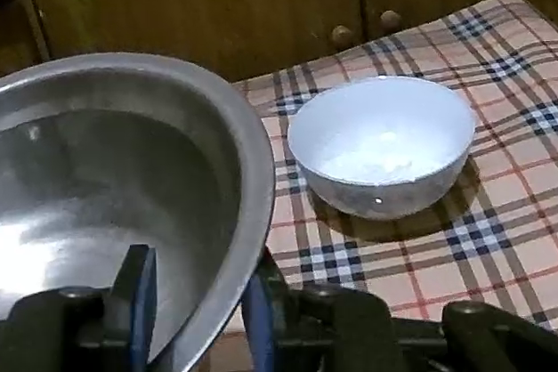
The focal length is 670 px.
to bring the large steel bowl at 26,185 to the white bowl at 382,149, closer to camera or farther from camera? farther
In the picture, would the large steel bowl at 26,185 be moved right or left to get to the white bowl at 382,149? right
Would the white bowl at 382,149 be too wide for fingers opened to 0.05 m? Yes or no? Yes
